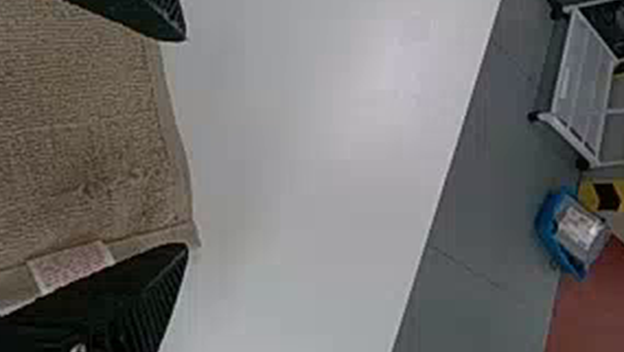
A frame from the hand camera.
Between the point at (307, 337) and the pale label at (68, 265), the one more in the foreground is the pale label at (68, 265).
